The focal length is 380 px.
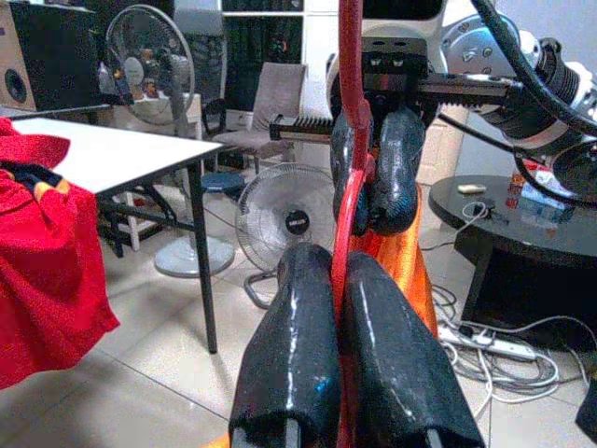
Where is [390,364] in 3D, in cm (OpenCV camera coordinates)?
(1.4, 2.2, 6.0)

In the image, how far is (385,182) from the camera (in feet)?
0.422

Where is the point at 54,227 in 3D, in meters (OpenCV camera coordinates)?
(-0.373, 0.003, 0.573)

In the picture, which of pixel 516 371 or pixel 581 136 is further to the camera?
pixel 516 371

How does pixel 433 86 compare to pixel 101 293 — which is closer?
pixel 433 86

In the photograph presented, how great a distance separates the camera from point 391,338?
6.4 cm

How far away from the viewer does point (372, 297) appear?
2.85 inches

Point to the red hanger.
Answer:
(347,187)

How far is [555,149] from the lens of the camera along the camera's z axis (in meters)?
0.281

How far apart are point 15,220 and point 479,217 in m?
1.261

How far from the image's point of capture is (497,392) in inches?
45.75

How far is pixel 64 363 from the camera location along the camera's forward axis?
0.642 metres

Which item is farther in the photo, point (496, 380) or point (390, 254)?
point (496, 380)

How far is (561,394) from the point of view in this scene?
3.806ft

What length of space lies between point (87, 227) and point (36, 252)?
92 millimetres

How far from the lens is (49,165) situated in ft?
2.084

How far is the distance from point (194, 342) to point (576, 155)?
4.037 feet

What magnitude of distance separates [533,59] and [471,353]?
50.23 inches
